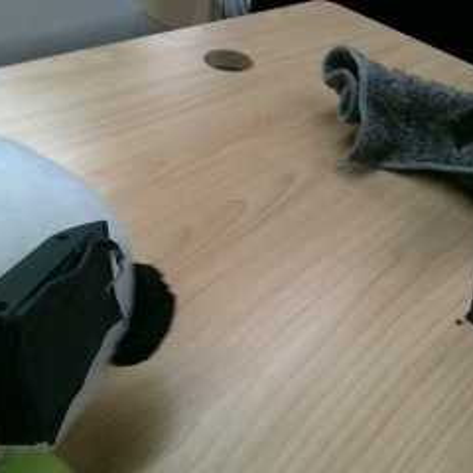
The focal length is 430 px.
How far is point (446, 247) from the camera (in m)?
0.274
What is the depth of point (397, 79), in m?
0.299
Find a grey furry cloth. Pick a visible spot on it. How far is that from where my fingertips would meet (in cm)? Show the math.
Where the fingertips would meet: at (286, 264), depth ≈ 11.4 cm
Grey furry cloth: at (399, 103), depth ≈ 30.5 cm
Ahead = object depth - fingertip depth = 30.5 - 11.4 = 19.1 cm
Right of the fingertips ≈ 9.6 cm
Down from the fingertips ≈ -10.3 cm
Total distance = sqrt(ahead^2 + right^2 + down^2) = sqrt(19.1^2 + 9.6^2 + (-10.3)^2) = 23.7 cm
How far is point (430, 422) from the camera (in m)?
0.194
